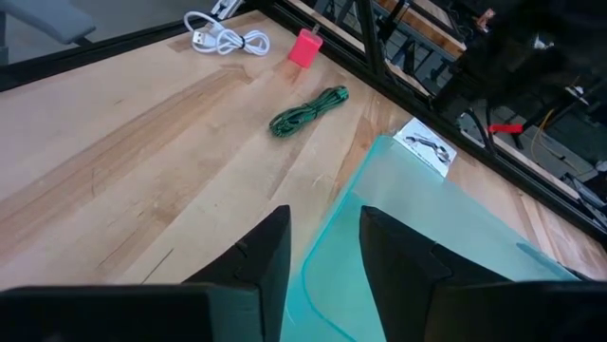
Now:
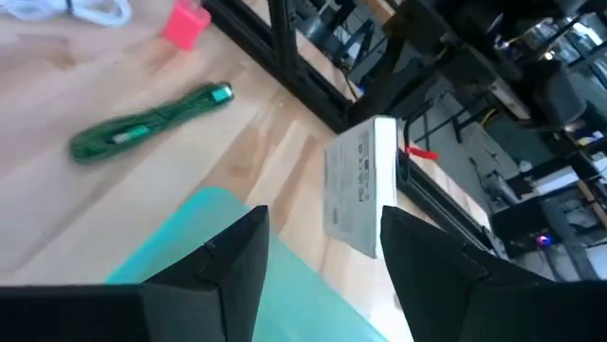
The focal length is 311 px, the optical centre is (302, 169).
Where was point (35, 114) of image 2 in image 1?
[245, 109]
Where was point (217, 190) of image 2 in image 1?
[387, 136]
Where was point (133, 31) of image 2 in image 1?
[272, 57]
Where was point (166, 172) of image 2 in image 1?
[325, 146]
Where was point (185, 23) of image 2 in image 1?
[307, 46]
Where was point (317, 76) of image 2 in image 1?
[400, 79]
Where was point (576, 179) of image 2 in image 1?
out of view
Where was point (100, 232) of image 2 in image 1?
[302, 179]
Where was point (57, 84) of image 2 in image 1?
[248, 91]
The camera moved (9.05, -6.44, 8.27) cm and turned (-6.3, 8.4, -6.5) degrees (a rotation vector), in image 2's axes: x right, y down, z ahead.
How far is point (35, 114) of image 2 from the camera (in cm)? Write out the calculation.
Same point in image 1: (245, 109)
Lens distortion: small
With the camera's turn undone = (245, 109) rotated by (6.3, -8.4, 6.5) degrees = (204, 60)
Parallax in x = 204 - 35 = 169 px
Pixels from centre = 204 - 302 = -98 px
Depth = (focal length * move right - pixels from centre * move ahead) / parallax = (311 * 9.05 - (-98) * 8.27) / 169 = (2814.55 - (-810.46)) / 169 = 3625.01 / 169 = 21.4 cm
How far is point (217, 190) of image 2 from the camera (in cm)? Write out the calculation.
Same point in image 1: (387, 136)
Lens distortion: small
With the camera's turn undone = (387, 136) rotated by (6.3, -8.4, 6.5) degrees = (346, 110)
Parallax in x = 346 - 217 = 129 px
Pixels from centre = 346 - 302 = 44 px
Depth = (focal length * move right - pixels from centre * move ahead) / parallax = (311 * 9.05 - 44 * 8.27) / 129 = (2814.55 - 363.88) / 129 = 2450.67 / 129 = 19.0 cm
